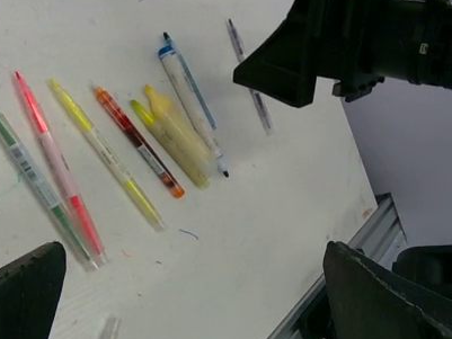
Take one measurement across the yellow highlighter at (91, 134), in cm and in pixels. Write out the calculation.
Actual span ≈ 14.3 cm
Endpoints: (51, 80), (162, 229)
Span in the image = sqrt((162 - 51)^2 + (229 - 80)^2) = 186 px
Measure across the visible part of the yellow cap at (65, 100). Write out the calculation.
Actual span ≈ 4.5 cm
Endpoints: (49, 81), (90, 130)
Span in the image = sqrt((90 - 49)^2 + (130 - 81)^2) = 64 px
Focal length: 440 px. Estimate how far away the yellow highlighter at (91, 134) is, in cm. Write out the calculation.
Distance = focal length * actual span / span in the image = 440 * 14.3 / 186 = 33.8 cm
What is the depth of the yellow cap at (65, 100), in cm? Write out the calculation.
Distance = focal length * actual span / span in the image = 440 * 4.5 / 64 = 30.9 cm
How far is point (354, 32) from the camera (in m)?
0.31
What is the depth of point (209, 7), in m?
0.50
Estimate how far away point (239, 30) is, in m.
0.54
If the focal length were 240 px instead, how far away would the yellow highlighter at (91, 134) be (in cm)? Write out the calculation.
Distance = focal length * actual span / span in the image = 240 * 14.3 / 186 = 18.5 cm
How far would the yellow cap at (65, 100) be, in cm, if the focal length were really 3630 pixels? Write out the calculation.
Distance = focal length * actual span / span in the image = 3630 * 4.5 / 64 = 255.2 cm
